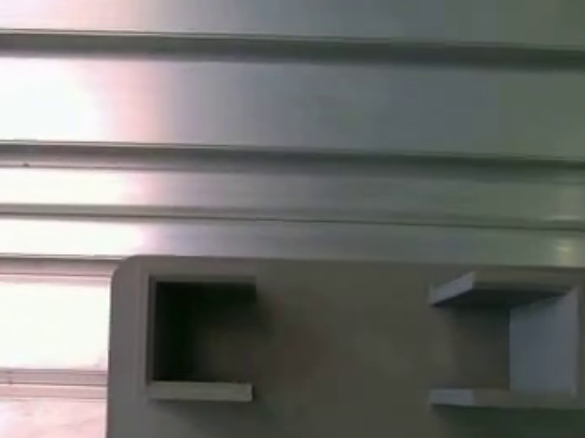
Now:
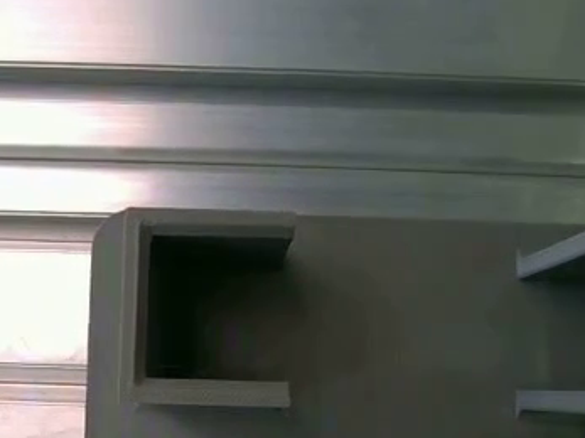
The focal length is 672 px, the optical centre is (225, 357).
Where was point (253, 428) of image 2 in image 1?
[232, 417]
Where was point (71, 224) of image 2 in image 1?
[95, 263]
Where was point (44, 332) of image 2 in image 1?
[75, 346]
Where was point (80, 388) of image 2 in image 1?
[102, 388]
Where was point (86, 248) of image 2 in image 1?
[107, 282]
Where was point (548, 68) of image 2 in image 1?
[455, 143]
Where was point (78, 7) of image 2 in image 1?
[99, 99]
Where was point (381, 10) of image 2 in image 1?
[329, 101]
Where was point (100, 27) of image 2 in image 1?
[115, 115]
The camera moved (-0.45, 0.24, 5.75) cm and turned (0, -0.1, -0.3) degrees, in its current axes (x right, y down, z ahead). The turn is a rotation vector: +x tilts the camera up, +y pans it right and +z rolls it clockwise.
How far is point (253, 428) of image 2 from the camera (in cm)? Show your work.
Match in image 1: (232, 417)
Lens distortion: small
Corrected for the turn = (232, 417) rotated by (0, 0.1, 0.3) degrees = (233, 417)
Shift in x = 233 - 253 = -20 px
Pixels from centre = 233 - 225 = 8 px
Depth = (focal length × move right - pixels from centre × move ahead) / shift = (672 × (-0.45) - 8 × 5.75) / (-20) = (-302.4 - 46) / (-20) = -348.4 / (-20) = 17.4 cm
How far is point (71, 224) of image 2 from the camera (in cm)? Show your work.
Match in image 1: (95, 263)
Lens distortion: small
Corrected for the turn = (95, 263) rotated by (0, 0.1, 0.3) degrees = (97, 262)
Shift in y = 262 - 224 = 38 px
Pixels from centre = 262 - 357 = -95 px
Depth = (focal length × move down - pixels from centre × move ahead) / shift = (672 × 0.24 - (-95) × 5.75) / 38 = (161.28 - (-546.25)) / 38 = 707.53 / 38 = 18.6 cm
